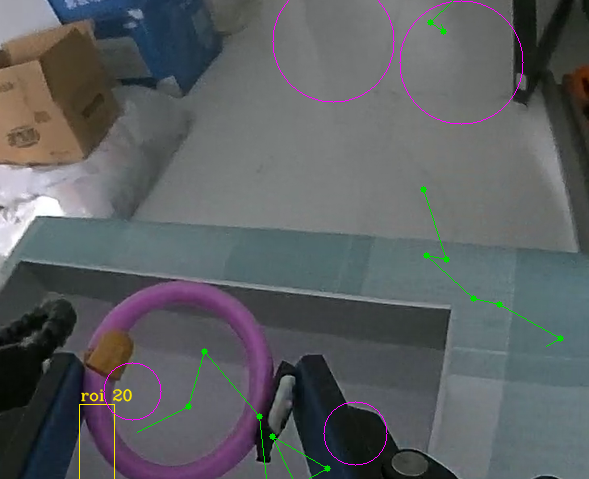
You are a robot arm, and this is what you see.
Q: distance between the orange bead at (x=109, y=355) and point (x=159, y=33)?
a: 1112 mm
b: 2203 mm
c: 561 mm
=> a
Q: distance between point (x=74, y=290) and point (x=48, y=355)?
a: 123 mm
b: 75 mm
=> b
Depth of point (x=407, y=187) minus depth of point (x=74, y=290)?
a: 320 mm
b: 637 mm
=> b
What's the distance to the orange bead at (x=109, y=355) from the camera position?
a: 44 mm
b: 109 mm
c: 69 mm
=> b
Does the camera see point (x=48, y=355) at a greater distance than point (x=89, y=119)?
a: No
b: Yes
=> a
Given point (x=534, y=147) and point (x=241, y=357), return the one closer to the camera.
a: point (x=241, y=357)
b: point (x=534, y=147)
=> a
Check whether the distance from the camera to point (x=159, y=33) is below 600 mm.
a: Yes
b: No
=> b
